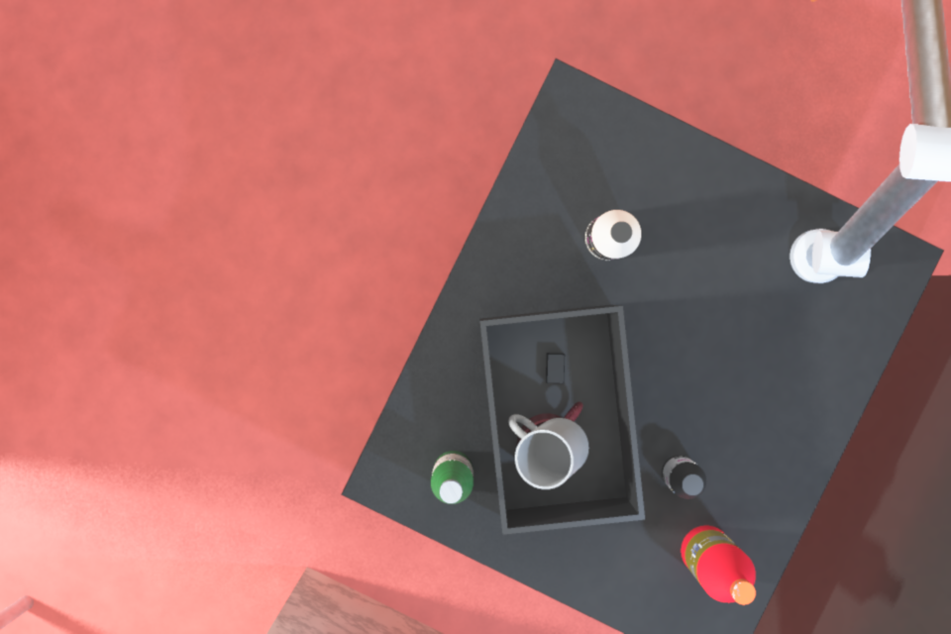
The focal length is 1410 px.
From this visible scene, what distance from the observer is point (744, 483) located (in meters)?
2.141

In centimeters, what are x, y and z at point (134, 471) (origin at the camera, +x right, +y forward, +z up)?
(-66.6, 275.6, -30.1)

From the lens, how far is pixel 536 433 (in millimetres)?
2036

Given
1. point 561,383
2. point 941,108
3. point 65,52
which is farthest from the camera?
point 65,52

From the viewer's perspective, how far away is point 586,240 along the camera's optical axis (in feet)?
6.909

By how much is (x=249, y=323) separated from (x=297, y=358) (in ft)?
0.381

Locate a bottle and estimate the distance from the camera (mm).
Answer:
(684, 476), 2013 mm

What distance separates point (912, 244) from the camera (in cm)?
213.4

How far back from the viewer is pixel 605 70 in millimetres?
2742

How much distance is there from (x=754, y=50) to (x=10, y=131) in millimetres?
1454

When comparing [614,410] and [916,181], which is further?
[614,410]

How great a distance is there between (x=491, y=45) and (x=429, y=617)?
1123mm

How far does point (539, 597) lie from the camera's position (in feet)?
9.060

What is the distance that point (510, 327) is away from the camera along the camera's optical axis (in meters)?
2.133

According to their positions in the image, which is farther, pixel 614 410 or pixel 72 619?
pixel 72 619

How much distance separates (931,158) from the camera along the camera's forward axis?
157.0cm

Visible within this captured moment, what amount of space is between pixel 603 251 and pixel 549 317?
0.124 metres

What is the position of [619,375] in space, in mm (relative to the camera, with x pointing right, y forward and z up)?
(208, 2039, -85)
